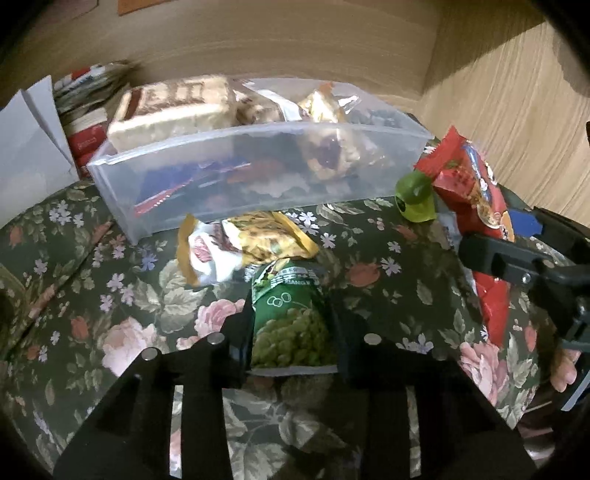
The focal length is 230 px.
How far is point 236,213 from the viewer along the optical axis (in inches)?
6.36

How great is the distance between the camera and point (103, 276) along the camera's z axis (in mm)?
118

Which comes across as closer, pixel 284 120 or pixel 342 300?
pixel 342 300

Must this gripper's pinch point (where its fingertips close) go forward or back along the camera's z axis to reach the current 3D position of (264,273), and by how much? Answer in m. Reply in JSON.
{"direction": "back", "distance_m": 0.026}

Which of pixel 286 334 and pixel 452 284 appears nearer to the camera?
pixel 286 334

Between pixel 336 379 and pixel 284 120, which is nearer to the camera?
pixel 336 379

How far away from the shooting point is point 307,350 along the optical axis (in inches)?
3.14

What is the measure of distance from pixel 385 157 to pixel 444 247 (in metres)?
0.09

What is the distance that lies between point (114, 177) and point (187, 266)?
70mm

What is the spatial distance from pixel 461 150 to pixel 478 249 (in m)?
0.06

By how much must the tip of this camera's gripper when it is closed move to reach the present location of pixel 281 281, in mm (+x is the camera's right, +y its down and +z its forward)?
(-6, -16, -34)

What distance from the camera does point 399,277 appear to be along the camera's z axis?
0.14m

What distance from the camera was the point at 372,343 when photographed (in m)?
0.07

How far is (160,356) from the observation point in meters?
0.06

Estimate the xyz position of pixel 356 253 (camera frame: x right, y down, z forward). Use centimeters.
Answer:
(4.2, 1.0, 15.1)

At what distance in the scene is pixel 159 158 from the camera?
4.00 inches

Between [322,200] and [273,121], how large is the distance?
2.91 inches

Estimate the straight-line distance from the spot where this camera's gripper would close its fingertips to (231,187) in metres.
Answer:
0.08

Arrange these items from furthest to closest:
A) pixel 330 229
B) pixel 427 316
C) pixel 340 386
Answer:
1. pixel 330 229
2. pixel 427 316
3. pixel 340 386

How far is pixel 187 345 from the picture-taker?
10.2 centimetres

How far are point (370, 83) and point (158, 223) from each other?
379 millimetres

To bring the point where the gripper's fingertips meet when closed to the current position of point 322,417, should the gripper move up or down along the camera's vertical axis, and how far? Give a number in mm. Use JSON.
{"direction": "down", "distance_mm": 51}

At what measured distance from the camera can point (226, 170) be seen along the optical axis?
12.7cm

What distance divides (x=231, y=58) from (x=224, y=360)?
32.3 cm

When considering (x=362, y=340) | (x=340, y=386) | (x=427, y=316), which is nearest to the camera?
(x=362, y=340)

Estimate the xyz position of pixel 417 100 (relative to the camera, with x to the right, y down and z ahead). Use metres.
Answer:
(0.251, -0.281, 0.348)

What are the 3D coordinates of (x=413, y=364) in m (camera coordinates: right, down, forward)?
(0.039, 0.041, 0.058)
